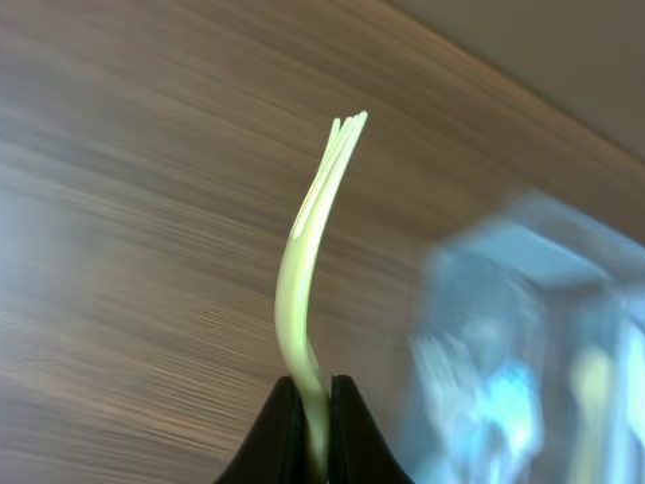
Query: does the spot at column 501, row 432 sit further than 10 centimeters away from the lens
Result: yes
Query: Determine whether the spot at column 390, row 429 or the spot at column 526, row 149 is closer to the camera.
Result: the spot at column 390, row 429
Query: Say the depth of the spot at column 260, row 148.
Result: about 31.2 centimeters
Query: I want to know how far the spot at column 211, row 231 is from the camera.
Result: about 28.6 centimeters
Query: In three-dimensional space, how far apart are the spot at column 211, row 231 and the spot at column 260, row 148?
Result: about 7.1 centimeters
